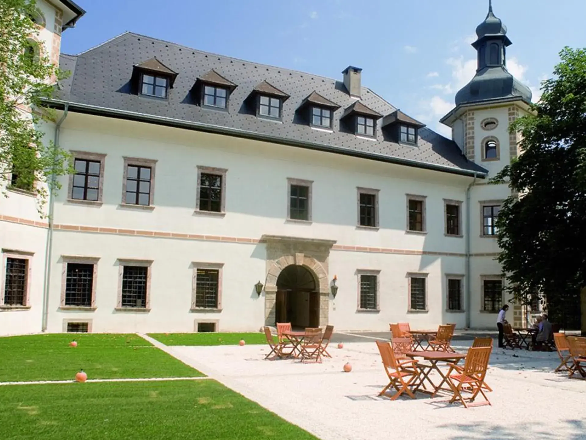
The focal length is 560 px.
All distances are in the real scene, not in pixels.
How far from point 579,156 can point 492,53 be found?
1680 cm

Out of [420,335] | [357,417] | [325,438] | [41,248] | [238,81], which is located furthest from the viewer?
[238,81]

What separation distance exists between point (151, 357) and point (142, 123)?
11.5m

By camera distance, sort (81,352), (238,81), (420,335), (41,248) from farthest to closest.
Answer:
1. (238,81)
2. (41,248)
3. (420,335)
4. (81,352)

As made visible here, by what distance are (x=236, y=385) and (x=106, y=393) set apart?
2.15 m

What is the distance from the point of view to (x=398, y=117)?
29200 millimetres

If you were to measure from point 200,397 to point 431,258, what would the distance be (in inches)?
846

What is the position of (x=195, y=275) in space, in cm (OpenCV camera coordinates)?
(-391, 226, 2292)

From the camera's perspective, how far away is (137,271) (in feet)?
72.9

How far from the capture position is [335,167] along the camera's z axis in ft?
86.4

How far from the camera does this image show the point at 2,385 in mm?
9085

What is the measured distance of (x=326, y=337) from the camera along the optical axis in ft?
45.7

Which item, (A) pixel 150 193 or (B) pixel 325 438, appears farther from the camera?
(A) pixel 150 193

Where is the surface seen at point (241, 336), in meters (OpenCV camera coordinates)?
(-1.90, 4.34, 21.03)

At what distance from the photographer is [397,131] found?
2929cm

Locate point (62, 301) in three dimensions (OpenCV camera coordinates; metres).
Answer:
(-8.36, 2.96, 21.00)

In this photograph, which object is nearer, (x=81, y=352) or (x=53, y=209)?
(x=81, y=352)

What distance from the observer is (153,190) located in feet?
74.6

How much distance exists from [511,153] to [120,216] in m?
20.1

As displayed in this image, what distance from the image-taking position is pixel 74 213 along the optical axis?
21.5m

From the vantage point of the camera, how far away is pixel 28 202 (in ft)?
67.6

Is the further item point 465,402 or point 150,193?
point 150,193

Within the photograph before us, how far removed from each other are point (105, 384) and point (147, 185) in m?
14.3
